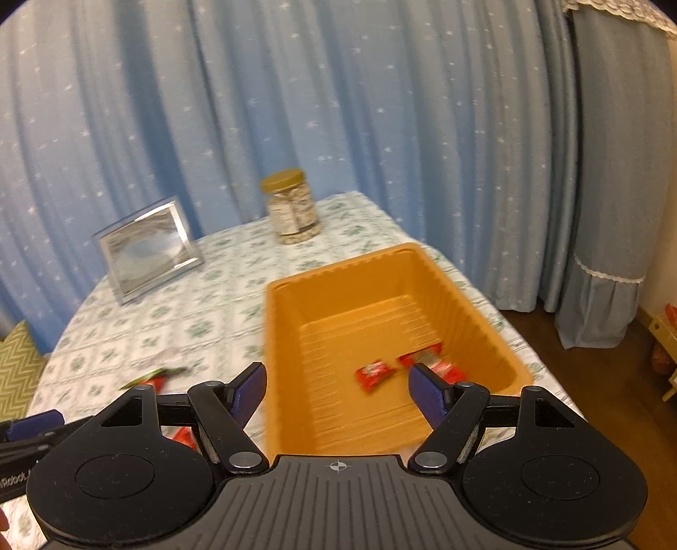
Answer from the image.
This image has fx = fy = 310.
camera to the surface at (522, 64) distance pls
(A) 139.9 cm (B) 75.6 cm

B

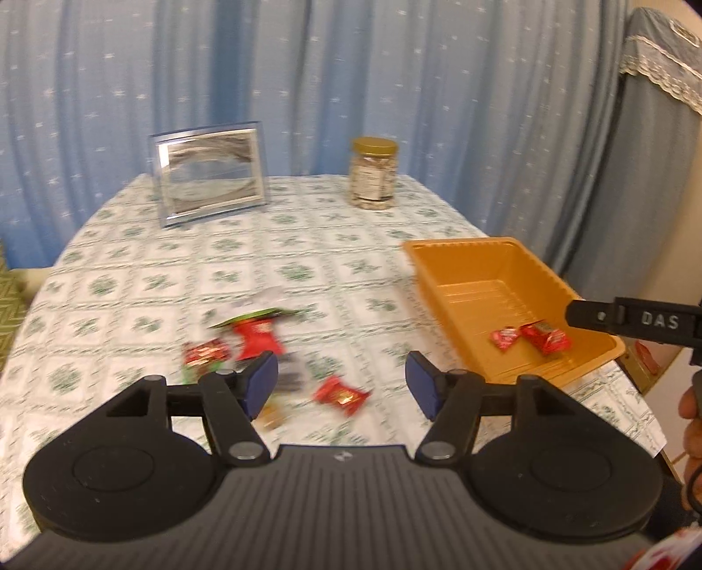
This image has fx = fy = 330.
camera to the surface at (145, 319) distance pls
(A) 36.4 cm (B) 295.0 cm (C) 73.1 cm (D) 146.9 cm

A

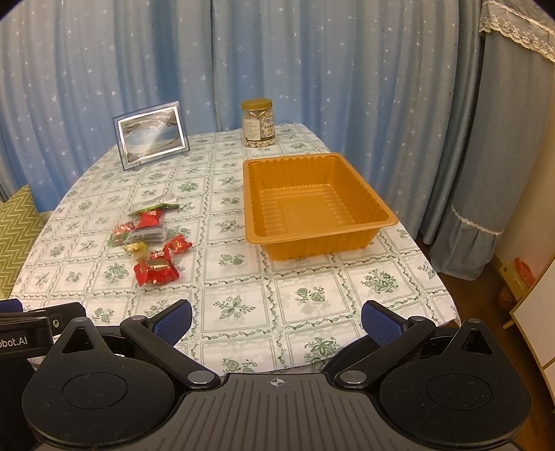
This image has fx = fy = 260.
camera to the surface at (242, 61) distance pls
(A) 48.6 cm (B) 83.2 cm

B

